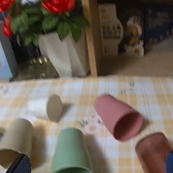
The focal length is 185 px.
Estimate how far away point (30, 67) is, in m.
0.76
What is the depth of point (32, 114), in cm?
44.2
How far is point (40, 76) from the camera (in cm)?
68.7
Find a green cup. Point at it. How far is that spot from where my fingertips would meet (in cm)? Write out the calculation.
Where the fingertips would meet: pixel (98, 158), depth ≈ 12.9 cm
Green cup: pixel (73, 160), depth ≈ 27.6 cm
Forward = object depth − fingertip depth = 27.6 − 12.9 = 14.7 cm
Right of the fingertips ≈ -3.7 cm
Down from the fingertips ≈ 4.5 cm
Straight-line distance = √(forward² + right² + down²) = √(14.7² + (-3.7)² + 4.5²) = 15.8 cm
